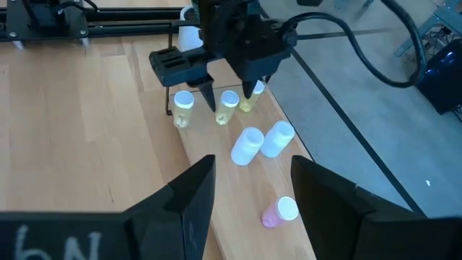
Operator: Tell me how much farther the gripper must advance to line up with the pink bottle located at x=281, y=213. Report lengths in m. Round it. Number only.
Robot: 0.12
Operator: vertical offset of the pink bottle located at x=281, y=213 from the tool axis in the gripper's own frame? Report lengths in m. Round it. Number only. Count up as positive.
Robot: -0.13
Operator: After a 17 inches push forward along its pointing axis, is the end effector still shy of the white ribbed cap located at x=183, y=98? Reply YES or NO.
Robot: NO
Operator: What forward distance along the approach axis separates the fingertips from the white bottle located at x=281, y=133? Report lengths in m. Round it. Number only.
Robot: 0.21
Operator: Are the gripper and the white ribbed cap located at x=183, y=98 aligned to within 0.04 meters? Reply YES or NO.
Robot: NO
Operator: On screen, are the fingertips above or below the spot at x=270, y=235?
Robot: above
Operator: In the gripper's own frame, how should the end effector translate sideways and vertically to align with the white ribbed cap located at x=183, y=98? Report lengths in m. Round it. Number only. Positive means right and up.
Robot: -0.08, -0.02
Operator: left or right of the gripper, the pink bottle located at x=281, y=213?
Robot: right
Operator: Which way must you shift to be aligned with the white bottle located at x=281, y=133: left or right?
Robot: right
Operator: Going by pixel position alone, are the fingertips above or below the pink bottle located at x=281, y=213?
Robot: above
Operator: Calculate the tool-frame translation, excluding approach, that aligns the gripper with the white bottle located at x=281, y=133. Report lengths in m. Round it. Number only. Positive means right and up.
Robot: 0.06, -0.07
